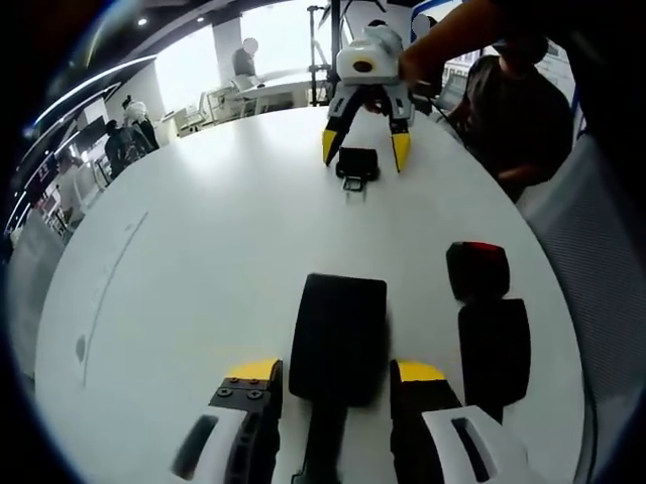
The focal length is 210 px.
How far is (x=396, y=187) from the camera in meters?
0.231

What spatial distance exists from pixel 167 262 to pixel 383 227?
227mm

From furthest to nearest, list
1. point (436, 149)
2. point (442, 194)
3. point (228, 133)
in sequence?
point (228, 133)
point (436, 149)
point (442, 194)

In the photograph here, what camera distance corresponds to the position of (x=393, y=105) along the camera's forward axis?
0.684 ft

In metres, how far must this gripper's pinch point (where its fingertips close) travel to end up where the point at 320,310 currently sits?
0.032

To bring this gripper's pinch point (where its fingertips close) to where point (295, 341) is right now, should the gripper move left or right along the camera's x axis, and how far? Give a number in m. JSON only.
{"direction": "left", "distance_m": 0.024}

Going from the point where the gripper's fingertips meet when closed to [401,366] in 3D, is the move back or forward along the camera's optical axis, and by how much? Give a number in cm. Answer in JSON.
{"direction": "back", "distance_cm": 1.9}

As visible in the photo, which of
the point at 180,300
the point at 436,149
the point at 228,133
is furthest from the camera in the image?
the point at 228,133

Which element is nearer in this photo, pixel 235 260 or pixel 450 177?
pixel 235 260

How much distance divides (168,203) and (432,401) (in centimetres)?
37.2

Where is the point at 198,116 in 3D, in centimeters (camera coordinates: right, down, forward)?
(-237.4, -251.2, 257.9)

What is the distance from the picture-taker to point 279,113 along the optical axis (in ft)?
1.545

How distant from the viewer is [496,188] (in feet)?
0.791

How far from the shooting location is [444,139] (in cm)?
34.1

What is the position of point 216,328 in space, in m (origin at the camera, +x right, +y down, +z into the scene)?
(-0.088, 0.053, 0.139)

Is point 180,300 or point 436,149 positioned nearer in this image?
point 180,300

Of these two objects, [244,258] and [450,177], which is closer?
[244,258]

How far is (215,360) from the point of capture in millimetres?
124

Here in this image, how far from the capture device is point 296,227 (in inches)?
7.74

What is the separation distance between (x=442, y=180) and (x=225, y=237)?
268 millimetres

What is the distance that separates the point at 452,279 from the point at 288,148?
0.300 metres

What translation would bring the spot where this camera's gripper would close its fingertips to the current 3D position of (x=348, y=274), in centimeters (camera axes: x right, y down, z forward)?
(0.9, -4.6, 4.8)

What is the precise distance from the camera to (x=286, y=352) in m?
0.129

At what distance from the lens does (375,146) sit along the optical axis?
0.300m

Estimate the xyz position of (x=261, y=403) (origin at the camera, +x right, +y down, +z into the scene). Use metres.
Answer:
(-0.026, 0.052, 0.061)

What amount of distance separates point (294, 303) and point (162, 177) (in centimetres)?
41.5

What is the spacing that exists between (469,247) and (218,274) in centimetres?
20.7
